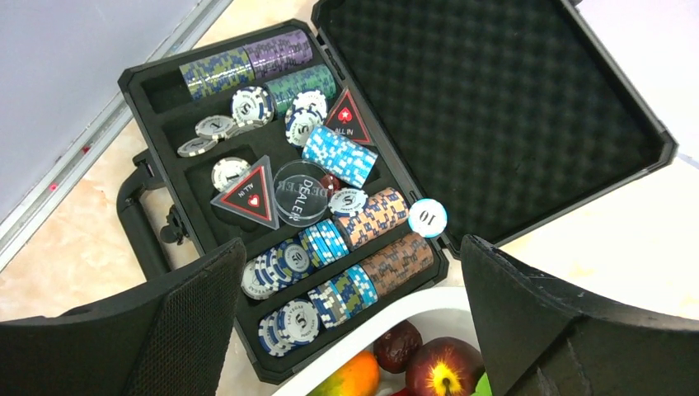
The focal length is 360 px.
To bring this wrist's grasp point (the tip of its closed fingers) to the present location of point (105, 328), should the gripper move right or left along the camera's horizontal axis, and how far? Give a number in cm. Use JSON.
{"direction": "left", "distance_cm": 4.6}

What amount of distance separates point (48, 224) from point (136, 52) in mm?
214

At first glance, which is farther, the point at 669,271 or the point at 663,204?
the point at 663,204

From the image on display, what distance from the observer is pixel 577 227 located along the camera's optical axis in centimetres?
47.0

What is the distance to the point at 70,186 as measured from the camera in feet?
1.212

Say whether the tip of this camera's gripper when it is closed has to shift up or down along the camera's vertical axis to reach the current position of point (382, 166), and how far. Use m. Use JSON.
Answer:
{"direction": "up", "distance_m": 0.053}

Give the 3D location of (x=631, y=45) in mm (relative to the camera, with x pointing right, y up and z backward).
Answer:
(372, 204, -473)

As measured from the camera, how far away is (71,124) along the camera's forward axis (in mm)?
379

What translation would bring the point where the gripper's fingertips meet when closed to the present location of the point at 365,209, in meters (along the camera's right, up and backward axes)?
(0.010, 0.009, -0.194)

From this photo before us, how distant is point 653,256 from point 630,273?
0.049m

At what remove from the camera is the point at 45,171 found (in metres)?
0.373

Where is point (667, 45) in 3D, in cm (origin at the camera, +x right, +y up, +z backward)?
(40.4, 19.7, -45.6)

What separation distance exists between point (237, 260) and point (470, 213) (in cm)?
27.9

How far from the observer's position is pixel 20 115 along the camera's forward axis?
12.87 inches

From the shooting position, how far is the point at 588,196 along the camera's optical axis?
1.043 ft

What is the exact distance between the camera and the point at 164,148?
33.6cm

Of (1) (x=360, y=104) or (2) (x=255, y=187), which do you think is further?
(1) (x=360, y=104)

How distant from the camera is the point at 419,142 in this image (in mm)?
384

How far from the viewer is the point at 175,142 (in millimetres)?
348

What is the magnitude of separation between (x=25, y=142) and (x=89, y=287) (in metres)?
0.156

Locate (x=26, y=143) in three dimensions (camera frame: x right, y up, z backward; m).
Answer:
(-0.322, 0.053, -0.345)

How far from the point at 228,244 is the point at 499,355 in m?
0.100

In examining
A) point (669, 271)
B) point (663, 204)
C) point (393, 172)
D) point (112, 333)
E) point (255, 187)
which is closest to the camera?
point (112, 333)

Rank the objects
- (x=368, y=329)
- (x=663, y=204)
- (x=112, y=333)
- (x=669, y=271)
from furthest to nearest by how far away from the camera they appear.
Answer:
(x=663, y=204)
(x=669, y=271)
(x=368, y=329)
(x=112, y=333)

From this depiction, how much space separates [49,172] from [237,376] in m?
0.292

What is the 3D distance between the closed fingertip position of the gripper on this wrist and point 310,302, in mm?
193
